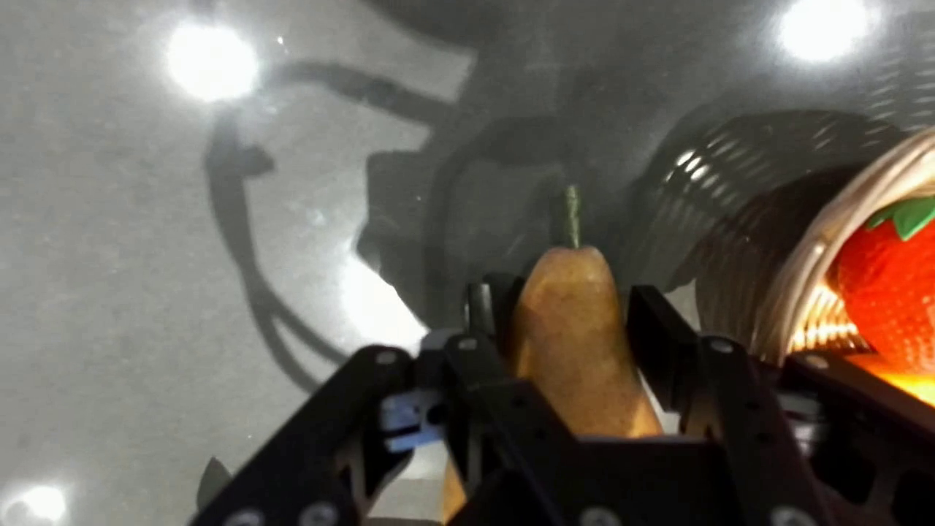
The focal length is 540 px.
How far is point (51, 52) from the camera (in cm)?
15.5
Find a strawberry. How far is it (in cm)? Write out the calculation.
Location: (892, 292)
Edge pixels: (880, 210), (880, 355)
Size in the image = 355 - 210 = 145 px
True size ≈ 4.1 cm
Depth = focal length * true size / size in the image = 540 * 4.1 / 145 = 15.3 cm
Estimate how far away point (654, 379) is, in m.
0.151
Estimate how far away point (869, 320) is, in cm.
15.1
